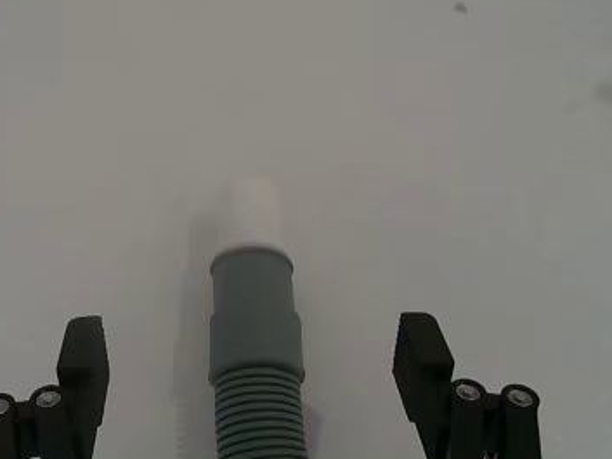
Q1. If I drew a straight line from pixel [420, 340] to pixel [87, 158], how long would it be? Measure in cm. Tell me briefly.
A1. approx 11.3 cm

Q2. Could you check which is nearer to the camera, pixel [125, 7] or pixel [51, 160]? Tell me briefly.
A2. It's pixel [51, 160].

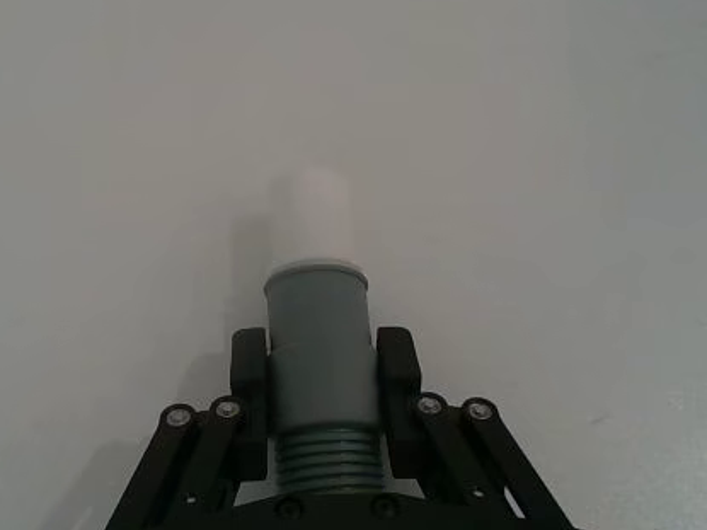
Q3. If I drew a straight line from pixel [685, 273] to pixel [252, 34], how long would it be? Measure in cm. Tell me briefly.
A3. approx 14.9 cm

Q4. Could you check which is nearer to the camera, pixel [419, 479] or pixel [685, 273]? Tell me briefly.
A4. It's pixel [419, 479].

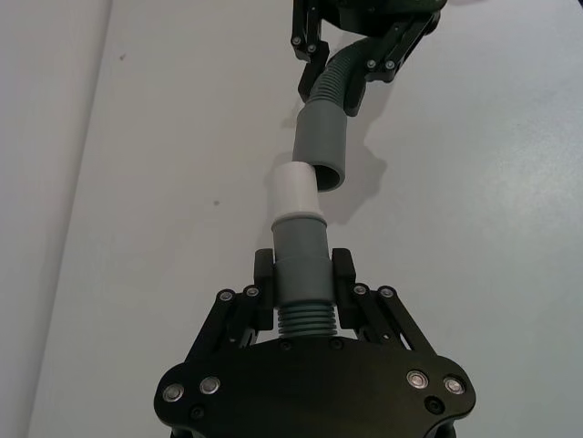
Q5. If I drew a straight line from pixel [369, 161] to pixel [278, 287], how long would it be? Measure in cm. Tell me briefly.
A5. approx 17.8 cm

Q6. Could you check which is nearer to the camera, pixel [371, 406] or pixel [474, 277]? Tell me briefly.
A6. It's pixel [371, 406].

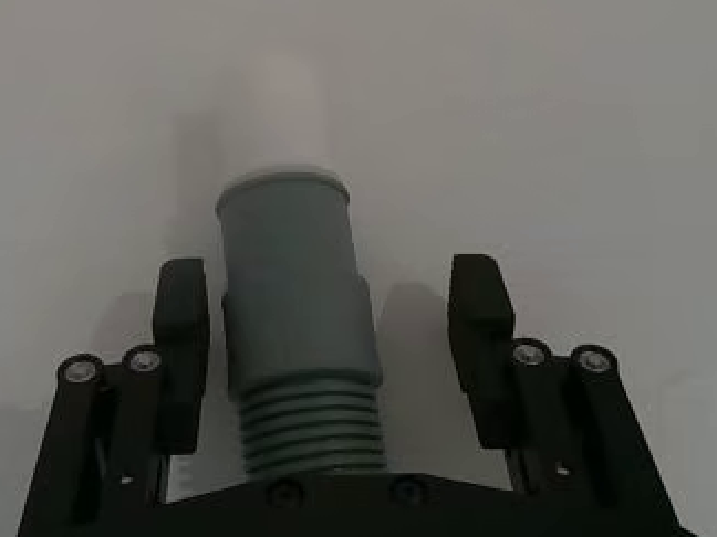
Q7. If I drew a straight line from pixel [439, 138] to pixel [56, 180], how long would it be? Measure in cm. Tell me briefly.
A7. approx 8.1 cm

Q8. Could you check which is nearer to the camera, pixel [178, 27] or pixel [288, 301]? Tell me briefly.
A8. It's pixel [288, 301].

